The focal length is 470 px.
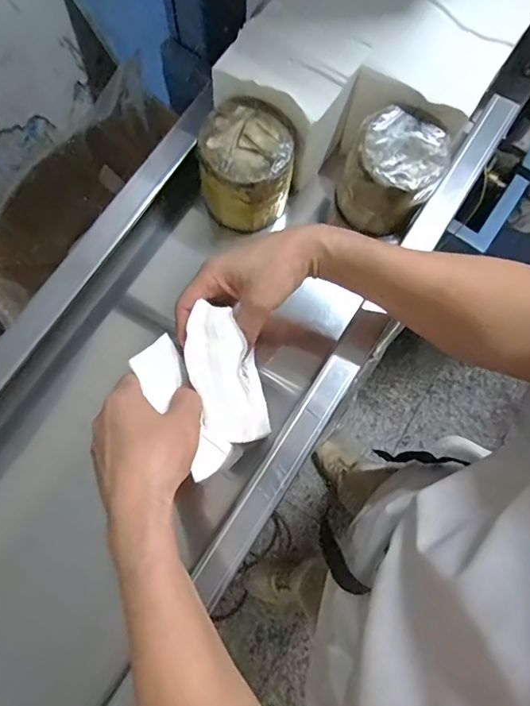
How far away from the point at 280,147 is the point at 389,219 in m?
0.135

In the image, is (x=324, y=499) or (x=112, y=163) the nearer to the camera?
(x=112, y=163)

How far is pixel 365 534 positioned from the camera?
504 mm

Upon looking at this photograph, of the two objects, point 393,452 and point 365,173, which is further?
point 393,452

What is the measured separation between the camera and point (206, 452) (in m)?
0.366

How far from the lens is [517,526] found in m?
0.315

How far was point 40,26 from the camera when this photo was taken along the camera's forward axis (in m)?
1.112

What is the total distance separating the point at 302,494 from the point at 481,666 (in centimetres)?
112.7

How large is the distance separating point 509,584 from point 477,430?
4.123 ft

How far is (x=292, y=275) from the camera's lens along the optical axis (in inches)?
15.28

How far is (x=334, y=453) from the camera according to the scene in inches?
52.66

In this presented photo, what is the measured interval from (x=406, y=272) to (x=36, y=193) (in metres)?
0.693

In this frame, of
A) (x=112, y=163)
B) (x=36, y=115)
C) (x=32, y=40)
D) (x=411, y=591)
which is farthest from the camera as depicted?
(x=36, y=115)

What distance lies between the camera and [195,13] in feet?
2.303

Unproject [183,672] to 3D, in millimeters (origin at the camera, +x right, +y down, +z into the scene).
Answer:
(-44, 173, 252)

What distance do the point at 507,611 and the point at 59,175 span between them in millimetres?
852

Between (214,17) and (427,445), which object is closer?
(214,17)

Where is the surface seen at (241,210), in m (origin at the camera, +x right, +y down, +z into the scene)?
(-0.025, -0.152, 0.502)

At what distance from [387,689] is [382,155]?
1.455 feet

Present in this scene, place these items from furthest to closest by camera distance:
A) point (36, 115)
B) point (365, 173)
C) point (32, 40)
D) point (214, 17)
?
1. point (36, 115)
2. point (32, 40)
3. point (214, 17)
4. point (365, 173)

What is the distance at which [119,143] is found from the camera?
79.8 centimetres

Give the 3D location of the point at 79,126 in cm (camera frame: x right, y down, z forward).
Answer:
(-55.5, -67.4, 139.1)

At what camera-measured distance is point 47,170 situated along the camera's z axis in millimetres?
790
